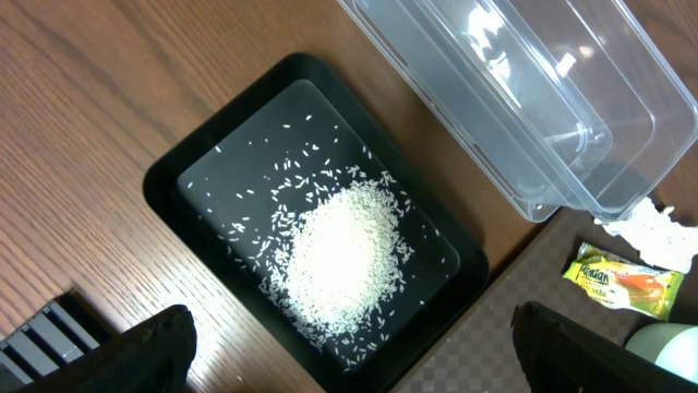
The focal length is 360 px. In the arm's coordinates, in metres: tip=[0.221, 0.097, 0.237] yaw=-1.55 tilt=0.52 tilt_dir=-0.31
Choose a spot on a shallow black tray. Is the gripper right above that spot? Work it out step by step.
Shallow black tray: pixel (299, 91)
Where the gripper would land: (303, 240)
Error right in the image: about -0.005 m
Error up in the image: about 0.142 m
Image right, in the arm's axes = (cos(yaw), sin(yaw)) = (cos(-1.55), sin(-1.55)) = (0.021, -1.000)
Image up, in the arm's axes = (-sin(yaw), cos(yaw)) = (1.000, 0.021)
Move = error right * image right + error up * image up = -0.005 * (0.021, -1.000) + 0.142 * (1.000, 0.021) = (0.142, 0.008) m
Target = tip + move = (0.221, 0.097) + (0.142, 0.008) = (0.363, 0.105) m
Distance to move = sqrt(0.142^2 + 0.008^2) = 0.142 m
Lined up (within 0.02 m)? 0.142 >= 0.02, so no
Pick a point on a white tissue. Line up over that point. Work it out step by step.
White tissue: pixel (665, 240)
Where the gripper would land: (303, 240)
Error right in the image: about 0.392 m
Error up in the image: about -0.002 m
Image right, in the arm's axes = (cos(yaw), sin(yaw)) = (cos(-1.55), sin(-1.55)) = (0.021, -1.000)
Image up, in the arm's axes = (-sin(yaw), cos(yaw)) = (1.000, 0.021)
Move = error right * image right + error up * image up = 0.392 * (0.021, -1.000) + (-0.002) * (1.000, 0.021) = (0.006, -0.392) m
Target = tip + move = (0.221, 0.097) + (0.006, -0.392) = (0.227, -0.295) m
Distance to move = sqrt(0.006^2 + (-0.392)^2) = 0.392 m
Lined up before the move (within 0.02 m)? 0.392 >= 0.02, so no
